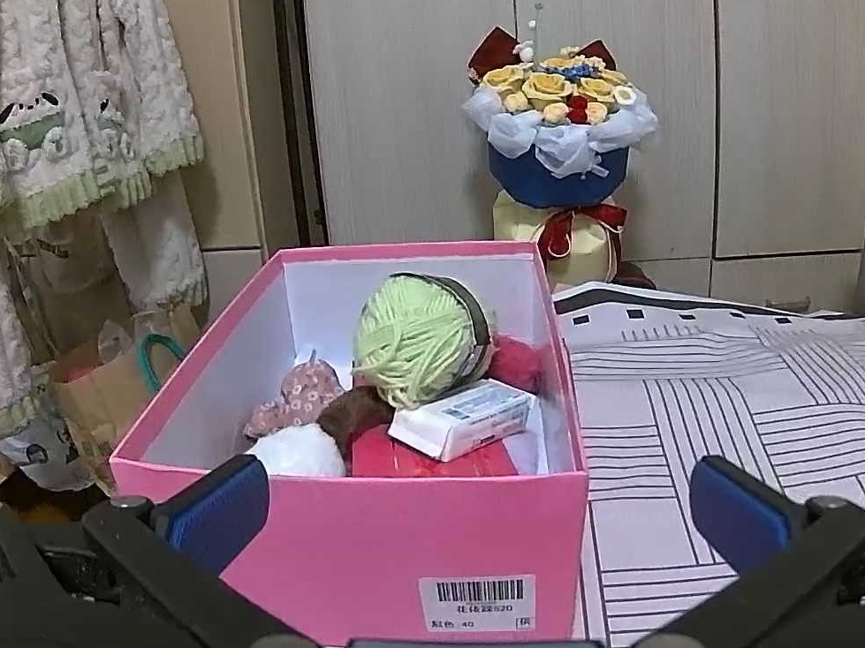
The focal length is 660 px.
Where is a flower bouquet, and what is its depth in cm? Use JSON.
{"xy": [560, 123], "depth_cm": 82.5}
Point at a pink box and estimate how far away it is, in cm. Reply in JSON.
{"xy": [349, 557], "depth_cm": 25.9}
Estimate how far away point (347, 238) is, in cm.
116.5
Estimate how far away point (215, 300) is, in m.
1.34
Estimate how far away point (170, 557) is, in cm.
7.5
